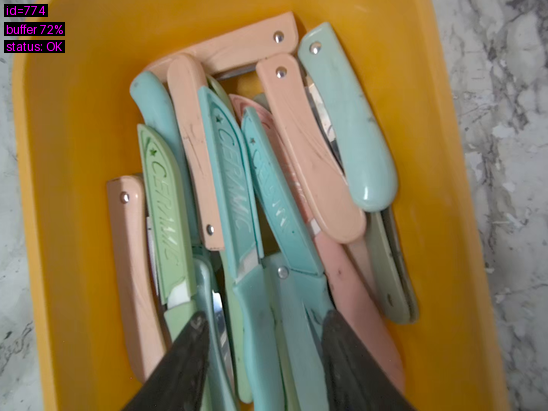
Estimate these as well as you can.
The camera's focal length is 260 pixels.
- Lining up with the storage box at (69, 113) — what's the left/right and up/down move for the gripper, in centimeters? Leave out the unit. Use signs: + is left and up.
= (+8.8, +6.2)
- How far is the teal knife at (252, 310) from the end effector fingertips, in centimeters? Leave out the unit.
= 3.4
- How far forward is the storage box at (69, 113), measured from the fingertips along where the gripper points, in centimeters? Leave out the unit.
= 5.5
